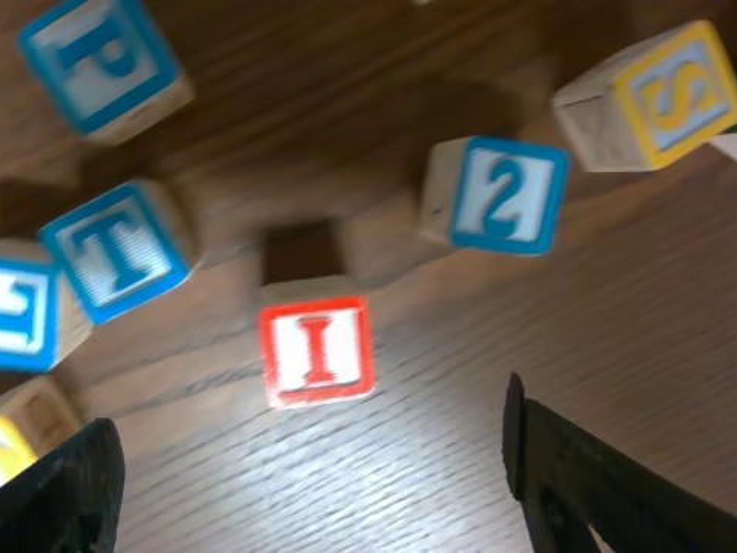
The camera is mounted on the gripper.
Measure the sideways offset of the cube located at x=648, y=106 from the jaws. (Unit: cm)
9.3 to the right

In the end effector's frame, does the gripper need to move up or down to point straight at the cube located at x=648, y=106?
up

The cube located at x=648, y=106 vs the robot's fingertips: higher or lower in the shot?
higher

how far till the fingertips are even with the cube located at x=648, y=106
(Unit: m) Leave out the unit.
0.070

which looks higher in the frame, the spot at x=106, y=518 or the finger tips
the finger tips

